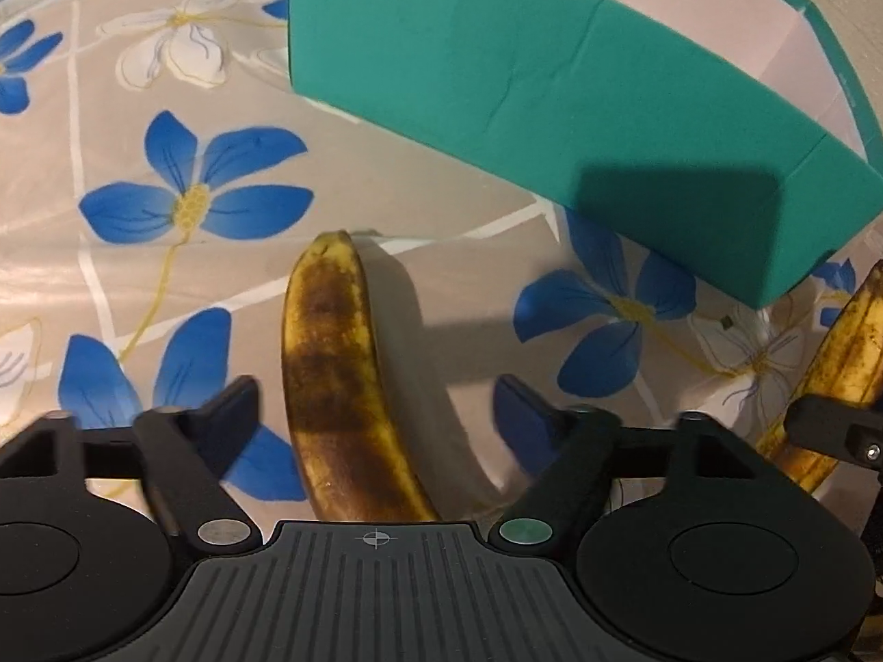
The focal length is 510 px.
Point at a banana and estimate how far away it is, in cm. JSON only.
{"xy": [351, 458], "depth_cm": 14.4}
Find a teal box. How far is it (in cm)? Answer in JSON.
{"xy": [659, 87], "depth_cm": 16.4}
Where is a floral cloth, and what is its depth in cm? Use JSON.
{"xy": [78, 211], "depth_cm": 21.5}
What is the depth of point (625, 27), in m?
0.153
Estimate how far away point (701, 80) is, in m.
0.152
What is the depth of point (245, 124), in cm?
24.6
